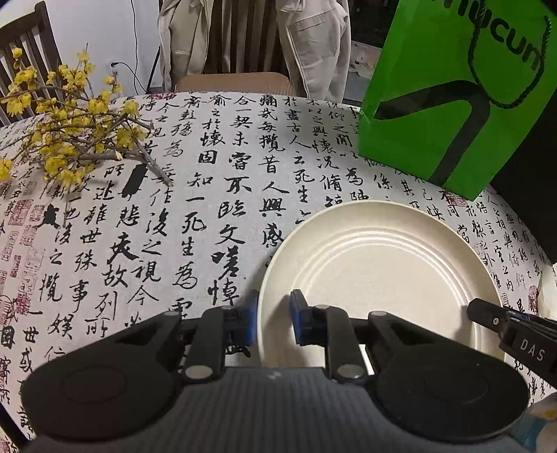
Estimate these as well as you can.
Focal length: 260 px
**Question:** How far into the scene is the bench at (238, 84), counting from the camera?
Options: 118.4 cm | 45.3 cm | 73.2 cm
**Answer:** 73.2 cm

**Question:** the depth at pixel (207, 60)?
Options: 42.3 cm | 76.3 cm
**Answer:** 76.3 cm

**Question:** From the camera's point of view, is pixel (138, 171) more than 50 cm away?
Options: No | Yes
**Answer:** No

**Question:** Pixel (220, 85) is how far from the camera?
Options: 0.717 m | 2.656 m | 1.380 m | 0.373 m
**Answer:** 0.717 m

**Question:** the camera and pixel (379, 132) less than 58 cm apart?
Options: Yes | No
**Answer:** Yes

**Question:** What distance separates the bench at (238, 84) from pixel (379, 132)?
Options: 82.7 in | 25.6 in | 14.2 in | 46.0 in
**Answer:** 25.6 in

